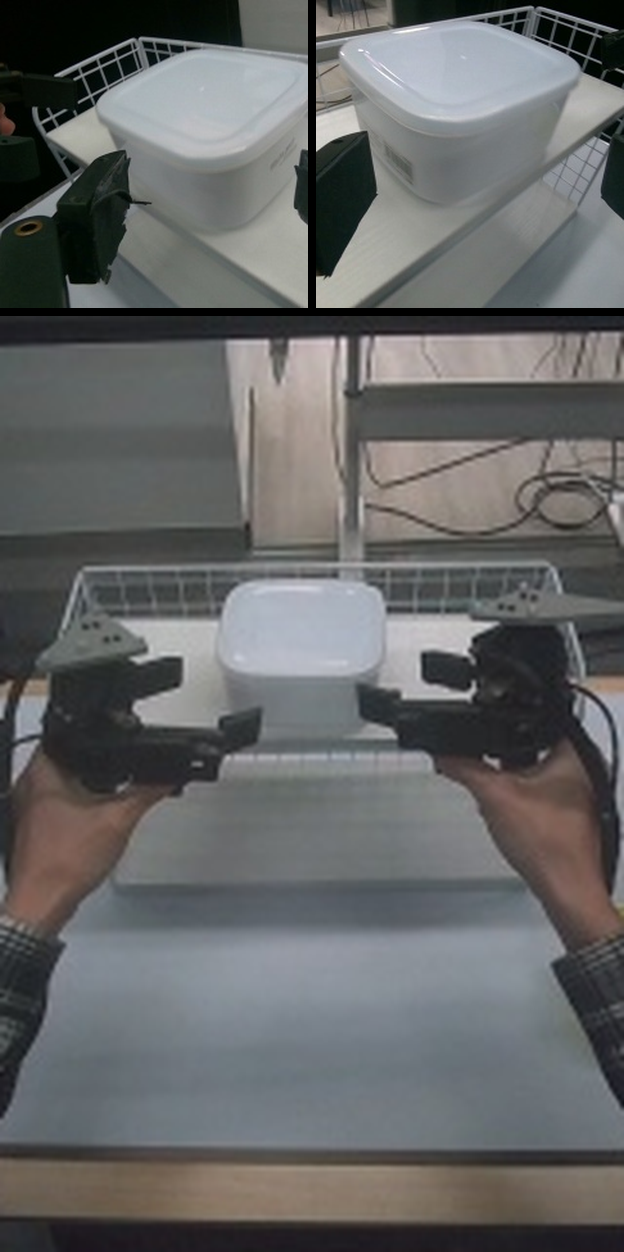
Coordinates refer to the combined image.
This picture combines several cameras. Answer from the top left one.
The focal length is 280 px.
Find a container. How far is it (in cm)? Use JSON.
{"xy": [213, 128], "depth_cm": 14.4}
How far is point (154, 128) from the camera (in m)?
0.153
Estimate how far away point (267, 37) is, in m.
1.681
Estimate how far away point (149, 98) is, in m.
0.182
